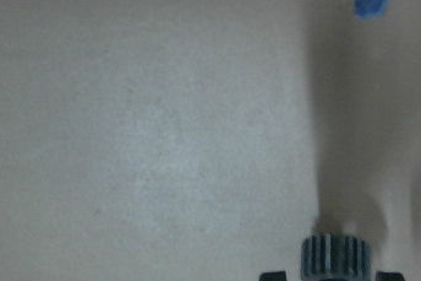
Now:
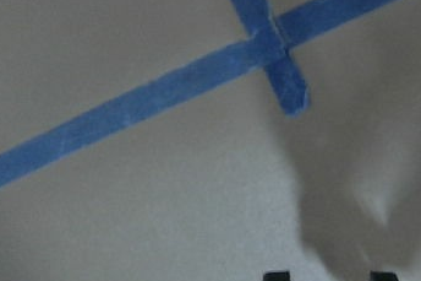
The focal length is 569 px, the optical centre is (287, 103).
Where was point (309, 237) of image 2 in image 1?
[325, 138]
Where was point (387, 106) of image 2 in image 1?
out of view
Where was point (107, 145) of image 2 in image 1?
out of view
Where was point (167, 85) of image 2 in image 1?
out of view
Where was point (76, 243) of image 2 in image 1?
[75, 64]
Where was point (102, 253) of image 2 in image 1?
[100, 83]
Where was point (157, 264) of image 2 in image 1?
[157, 114]
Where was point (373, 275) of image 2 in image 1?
on the gripper
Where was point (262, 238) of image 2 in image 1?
[278, 125]
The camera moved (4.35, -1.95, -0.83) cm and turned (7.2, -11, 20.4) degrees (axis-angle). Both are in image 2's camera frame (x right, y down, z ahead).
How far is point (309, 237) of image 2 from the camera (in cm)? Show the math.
Same point in image 1: (325, 138)
Lens distortion: small
Corrected for the turn = (325, 138) rotated by (-7.2, 11, -20.4) degrees = (460, 176)
Shift in x = 460 - 309 = 151 px
Pixels from centre = 460 - 287 = 173 px
Depth = (focal length × move right - pixels from centre × move ahead) / shift = (569 × 4.35 - 173 × (-0.83)) / 151 = (2475.15 - (-143.59)) / 151 = 2618.74 / 151 = 17.3 cm
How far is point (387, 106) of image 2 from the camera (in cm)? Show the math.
Same point in image 1: out of view, so can't triangulate
Depth by eye ≈ 16.0 cm
